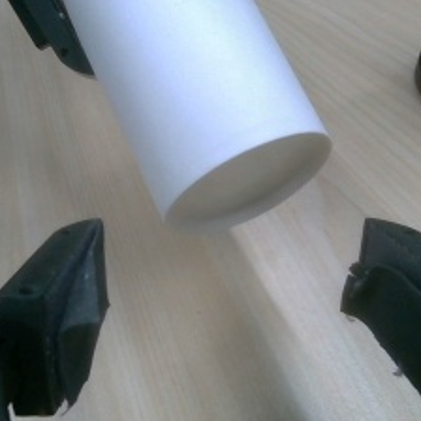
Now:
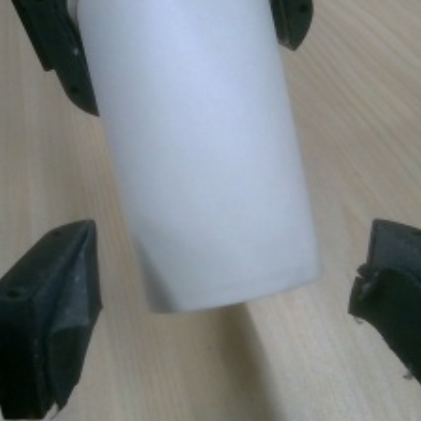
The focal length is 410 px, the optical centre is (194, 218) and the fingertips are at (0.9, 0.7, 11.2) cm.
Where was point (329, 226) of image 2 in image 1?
[305, 192]
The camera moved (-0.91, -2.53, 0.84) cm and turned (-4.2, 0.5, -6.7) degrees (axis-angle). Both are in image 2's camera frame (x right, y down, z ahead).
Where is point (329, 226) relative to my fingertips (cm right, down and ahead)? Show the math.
In image 1: (305, 192)
Lens distortion: small
Without the rotation = (305, 192) rotated by (4.2, -0.5, 6.7) degrees = (306, 175)
Parallax in y = 175 - 226 = -51 px
Pixels from centre = 175 - 218 = -43 px
Depth = (focal length * move down - pixels from centre * move ahead) / parallax = (410 * (-2.53) - (-43) * 0.84) / (-51) = (-1037.3 - (-36.12)) / (-51) = -1001.18 / (-51) = 19.6 cm
Right of the camera = (x - centre x) * depth / focal length = (329 - 194) * 19.6 / 410 = 6.5 cm
Down from the camera = (y - centre y) * depth / focal length = (226 - 218) * 19.6 / 410 = 0.4 cm
From the fingertips = (right, down, depth) - fingertips = (6.5, 0.4, 19.6) - (0.9, 0.7, 11.2) = (5.6, -0.3, 8.4) cm
Between the fingers? no
